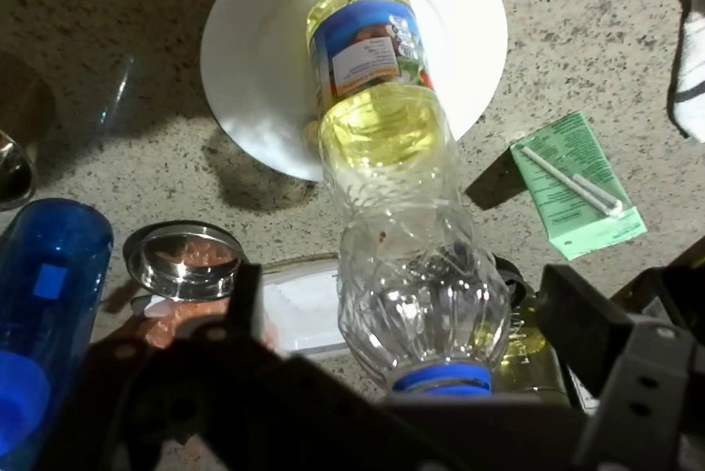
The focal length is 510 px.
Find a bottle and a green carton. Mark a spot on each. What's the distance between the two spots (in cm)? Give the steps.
Bottle: pixel (425, 306), depth ≈ 21.9 cm
Green carton: pixel (586, 232), depth ≈ 38.6 cm
Difference across the image ≈ 16.4 cm
Depth difference = 38.6 − 21.9 = 16.7 cm
Distance = √(difference across the image² + depth difference²) = √(16.4² + 16.7²) = 23.4 cm
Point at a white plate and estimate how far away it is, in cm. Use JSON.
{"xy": [253, 53], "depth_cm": 37.3}
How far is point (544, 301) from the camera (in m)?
0.156
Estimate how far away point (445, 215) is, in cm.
24.1
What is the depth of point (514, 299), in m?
0.546
